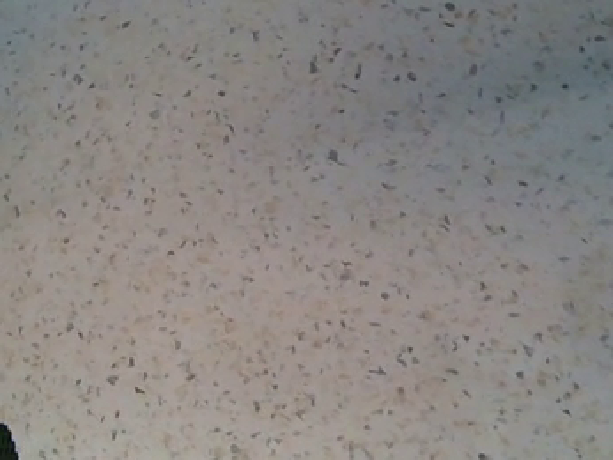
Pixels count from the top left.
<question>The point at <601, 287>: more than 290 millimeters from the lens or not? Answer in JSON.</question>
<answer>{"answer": false}</answer>
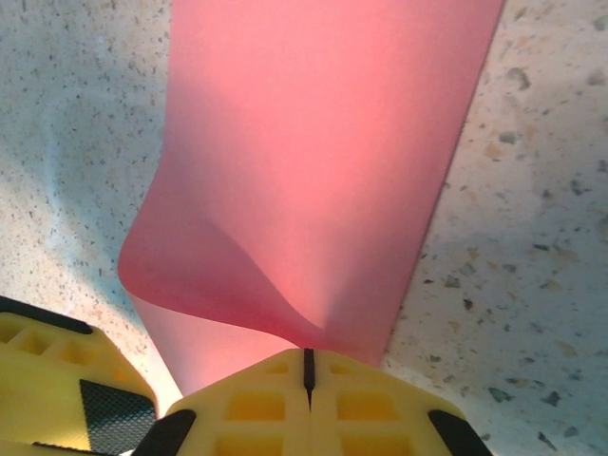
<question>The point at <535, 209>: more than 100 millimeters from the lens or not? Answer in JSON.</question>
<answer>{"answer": false}</answer>
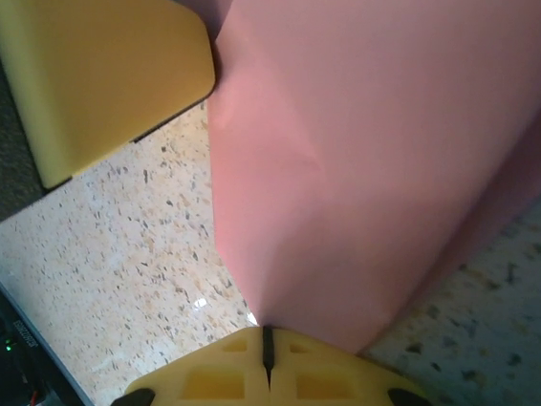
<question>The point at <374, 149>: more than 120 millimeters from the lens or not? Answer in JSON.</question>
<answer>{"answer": false}</answer>
